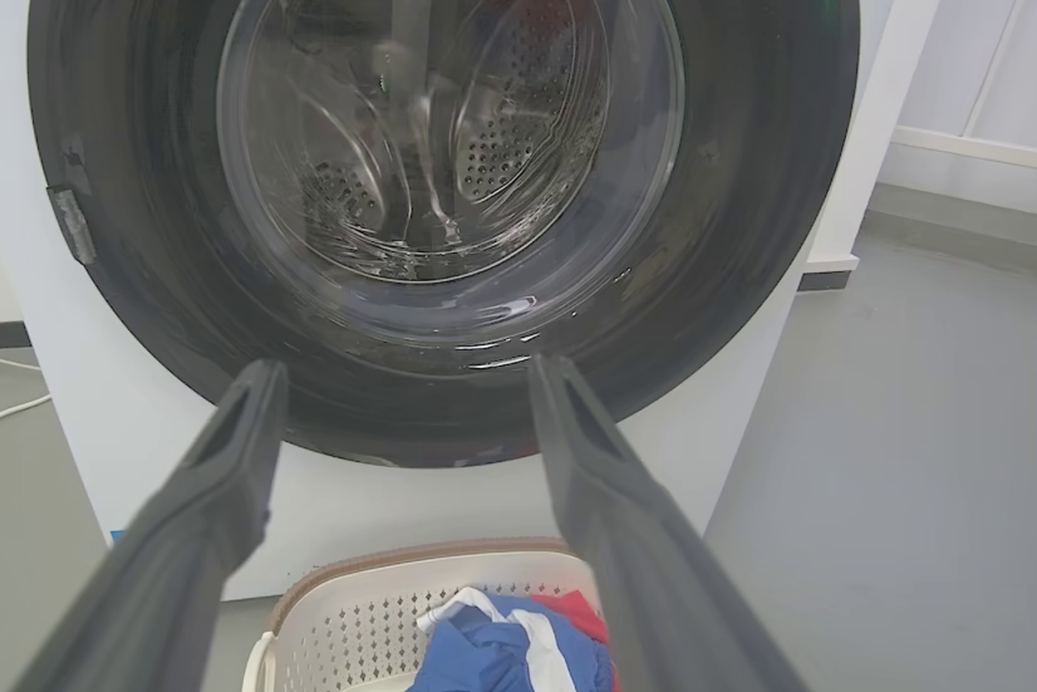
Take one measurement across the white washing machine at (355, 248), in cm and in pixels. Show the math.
True size ≈ 53.8 cm
Edge pixels: (1, 248), (804, 248)
Size in the image = 804 - 1 = 803 px
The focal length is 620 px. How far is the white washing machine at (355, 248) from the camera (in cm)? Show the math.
Depth = focal length × true size / size in the image = 620 × 53.8 / 803 = 41.5 cm
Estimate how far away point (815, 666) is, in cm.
59.2
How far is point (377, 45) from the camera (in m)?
0.406
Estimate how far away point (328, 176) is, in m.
0.449
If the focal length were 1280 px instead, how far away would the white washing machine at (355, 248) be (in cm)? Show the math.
Depth = focal length × true size / size in the image = 1280 × 53.8 / 803 = 85.8 cm
